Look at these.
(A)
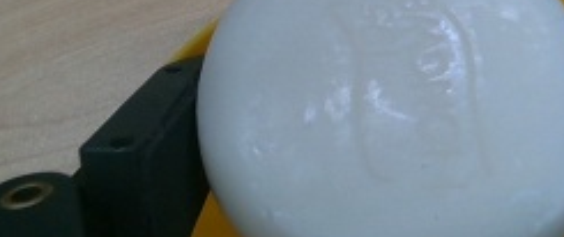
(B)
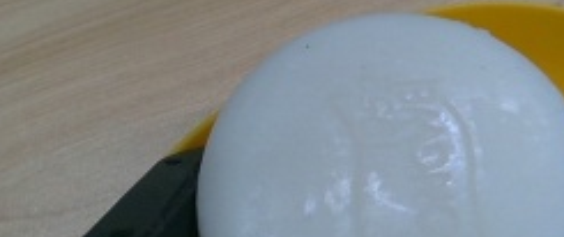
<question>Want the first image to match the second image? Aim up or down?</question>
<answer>up</answer>
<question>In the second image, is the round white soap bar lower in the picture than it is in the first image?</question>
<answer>yes</answer>
